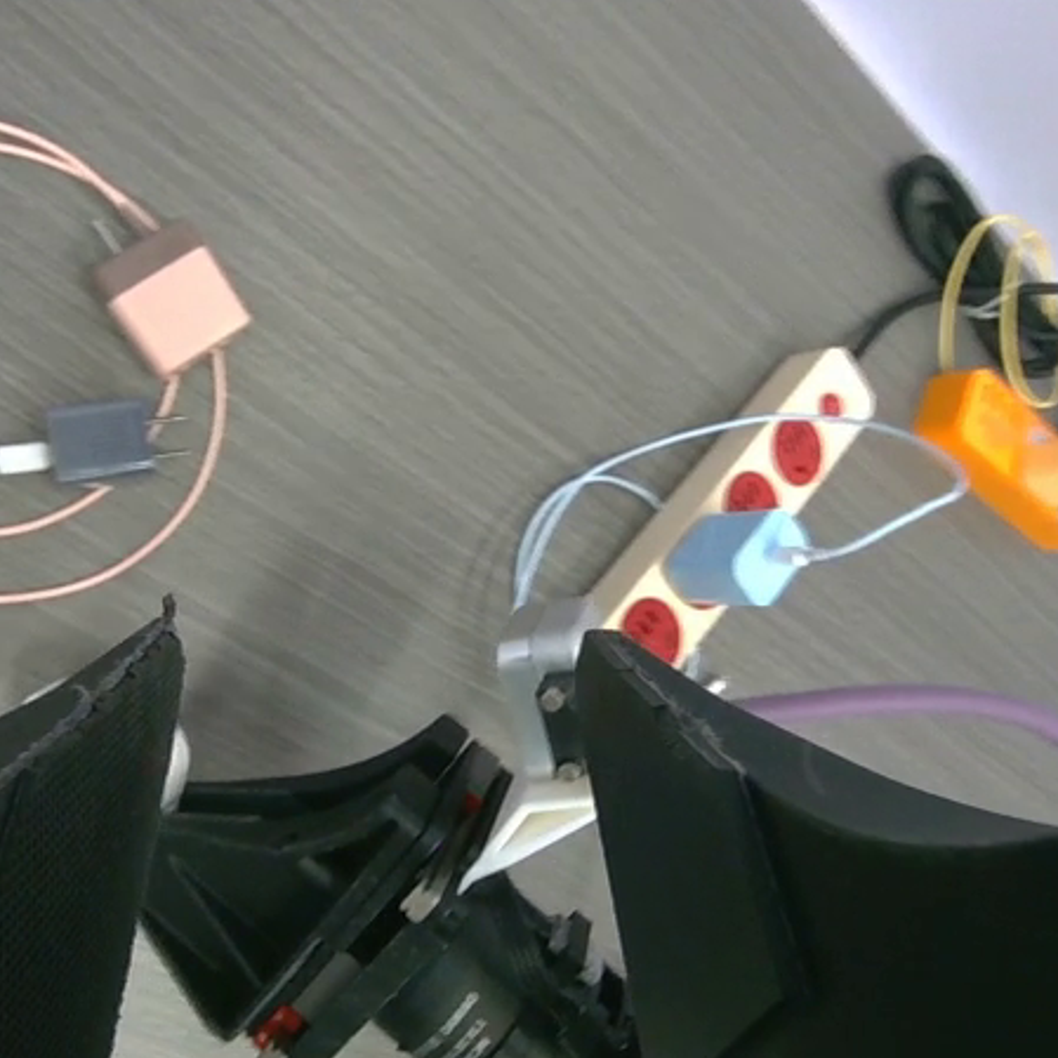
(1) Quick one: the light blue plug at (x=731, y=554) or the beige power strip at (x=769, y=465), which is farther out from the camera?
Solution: The beige power strip.
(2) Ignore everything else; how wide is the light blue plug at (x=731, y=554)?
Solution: 5.3 cm.
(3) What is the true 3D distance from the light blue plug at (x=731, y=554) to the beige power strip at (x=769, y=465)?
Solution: 9.3 cm.
